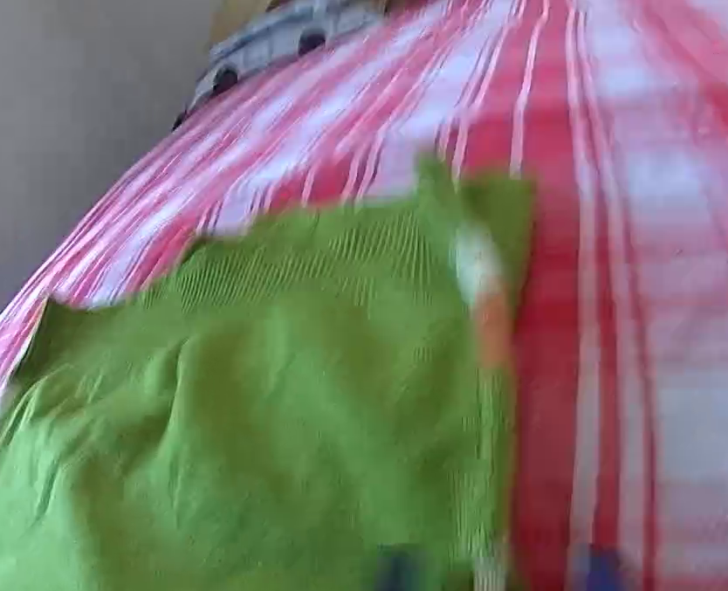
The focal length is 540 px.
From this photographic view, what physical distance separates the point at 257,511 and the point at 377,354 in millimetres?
76

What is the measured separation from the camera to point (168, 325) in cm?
33.8

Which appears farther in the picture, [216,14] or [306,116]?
[216,14]

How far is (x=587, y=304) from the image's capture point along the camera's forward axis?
199 mm

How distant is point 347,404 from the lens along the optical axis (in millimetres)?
189

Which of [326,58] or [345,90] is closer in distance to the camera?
[345,90]

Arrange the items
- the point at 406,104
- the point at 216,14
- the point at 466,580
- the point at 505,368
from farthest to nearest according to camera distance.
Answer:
the point at 216,14 → the point at 406,104 → the point at 505,368 → the point at 466,580

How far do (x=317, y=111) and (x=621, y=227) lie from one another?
1.702 ft

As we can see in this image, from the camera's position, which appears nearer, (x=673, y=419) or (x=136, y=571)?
(x=673, y=419)

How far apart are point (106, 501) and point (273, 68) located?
53.25 inches

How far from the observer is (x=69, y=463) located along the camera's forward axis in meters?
0.254

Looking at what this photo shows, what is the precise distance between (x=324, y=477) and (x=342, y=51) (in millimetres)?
1086

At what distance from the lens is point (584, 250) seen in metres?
0.227

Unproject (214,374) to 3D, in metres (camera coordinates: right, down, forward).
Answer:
(-0.074, 0.035, 0.253)

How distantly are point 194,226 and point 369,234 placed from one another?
0.875 ft

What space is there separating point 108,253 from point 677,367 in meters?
0.633

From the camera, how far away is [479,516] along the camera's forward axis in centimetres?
13.3

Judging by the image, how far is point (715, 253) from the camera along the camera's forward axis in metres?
0.190

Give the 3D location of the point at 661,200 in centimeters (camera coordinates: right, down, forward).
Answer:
(14.2, -5.4, 23.4)

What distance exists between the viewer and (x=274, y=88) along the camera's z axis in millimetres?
1035

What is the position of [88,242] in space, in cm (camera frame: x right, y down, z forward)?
(-45.4, -10.9, 79.7)

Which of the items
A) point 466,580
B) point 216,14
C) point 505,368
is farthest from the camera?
point 216,14

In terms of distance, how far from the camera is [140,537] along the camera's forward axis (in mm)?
189
